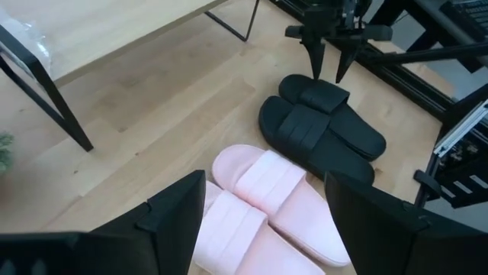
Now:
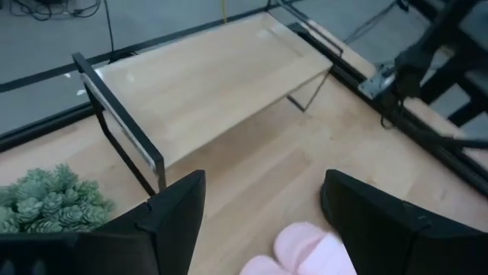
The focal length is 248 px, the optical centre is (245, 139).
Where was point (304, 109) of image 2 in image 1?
[245, 39]
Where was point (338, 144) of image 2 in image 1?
[283, 71]
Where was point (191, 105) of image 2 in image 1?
[88, 17]
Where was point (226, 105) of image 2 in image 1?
[132, 16]
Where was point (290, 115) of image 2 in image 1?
[230, 45]
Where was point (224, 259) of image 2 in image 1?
[160, 188]
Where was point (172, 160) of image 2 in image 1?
[63, 72]
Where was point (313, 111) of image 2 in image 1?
[255, 40]
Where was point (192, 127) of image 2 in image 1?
[90, 39]
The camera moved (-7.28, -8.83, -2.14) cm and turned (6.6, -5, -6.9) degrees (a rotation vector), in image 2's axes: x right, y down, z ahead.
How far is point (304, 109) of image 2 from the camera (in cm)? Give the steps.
In image 1: (245, 39)
Lens distortion: small
Without the rotation = (245, 39) rotated by (-6.6, 5, 6.9) degrees = (276, 72)
Disparity in y = 72 - 109 = -37 px
Pixels from centre = 72 - 139 = -67 px
Depth = (focal length * move down - pixels from centre * move ahead) / disparity = (248 * (-8.83) - (-67) * (-2.14)) / (-37) = (-2189.84 - 143.38) / (-37) = -2333.22 / (-37) = 63.1 cm
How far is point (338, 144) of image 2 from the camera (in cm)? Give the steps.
In image 1: (283, 71)
Lens distortion: small
Without the rotation = (283, 71) rotated by (-6.6, 5, 6.9) degrees = (311, 106)
Disparity in y = 106 - 144 = -38 px
Pixels from centre = 106 - 139 = -33 px
Depth = (focal length * move down - pixels from centre * move ahead) / disparity = (248 * (-8.83) - (-33) * (-2.14)) / (-38) = (-2189.84 - 70.62) / (-38) = -2260.46 / (-38) = 59.5 cm
